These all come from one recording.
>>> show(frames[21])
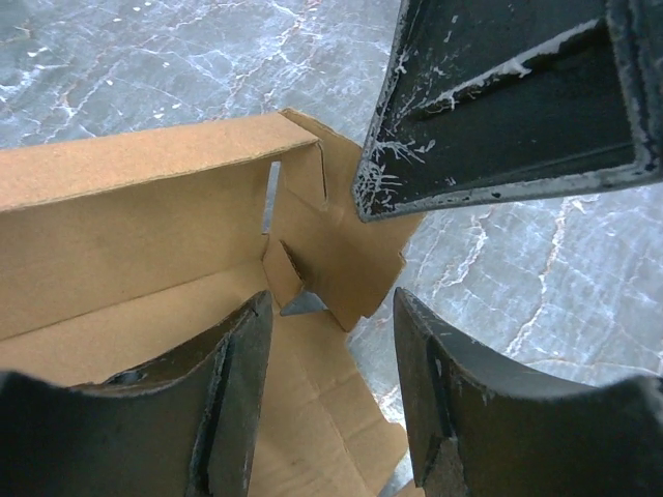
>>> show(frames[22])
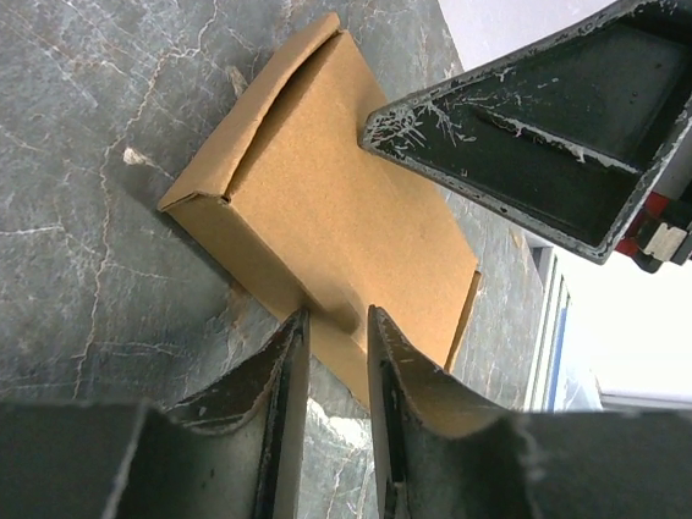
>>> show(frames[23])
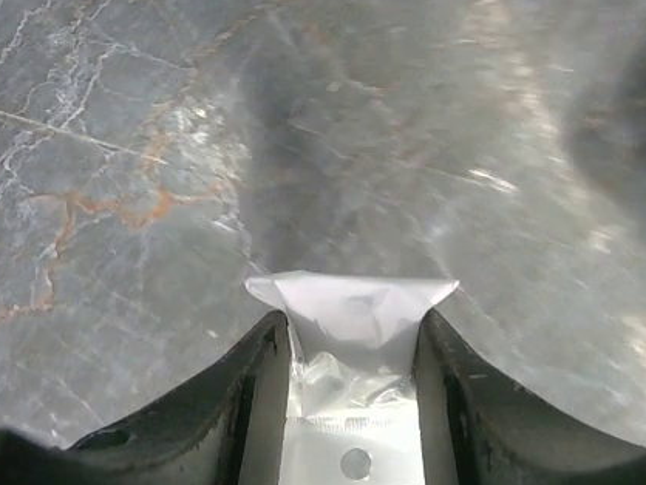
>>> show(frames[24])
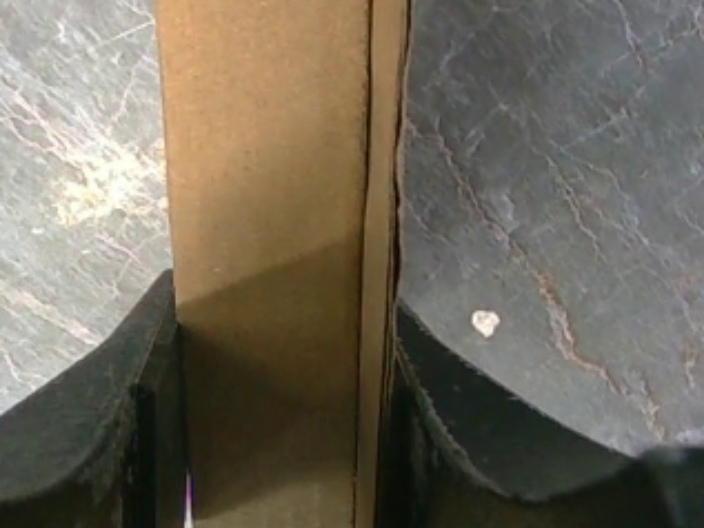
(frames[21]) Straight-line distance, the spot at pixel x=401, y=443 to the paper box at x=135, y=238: 12.8 centimeters.
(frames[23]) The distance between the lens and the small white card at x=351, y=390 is 15.5 centimeters.
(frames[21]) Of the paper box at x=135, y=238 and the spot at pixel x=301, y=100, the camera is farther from the spot at pixel x=301, y=100.
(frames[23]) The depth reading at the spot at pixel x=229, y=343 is 19.8 centimeters.
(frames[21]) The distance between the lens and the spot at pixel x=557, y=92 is 7.0 centimeters.
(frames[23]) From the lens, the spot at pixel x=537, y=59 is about 16.2 centimeters away.
